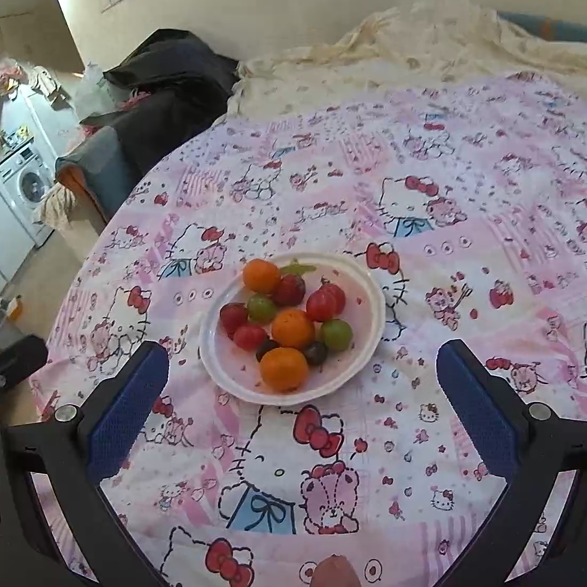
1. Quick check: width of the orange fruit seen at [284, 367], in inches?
~1.7 inches
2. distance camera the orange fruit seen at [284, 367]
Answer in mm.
~279 millimetres
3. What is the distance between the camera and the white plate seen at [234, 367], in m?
~0.320 metres
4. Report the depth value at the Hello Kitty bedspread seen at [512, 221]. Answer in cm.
~33.2 centimetres
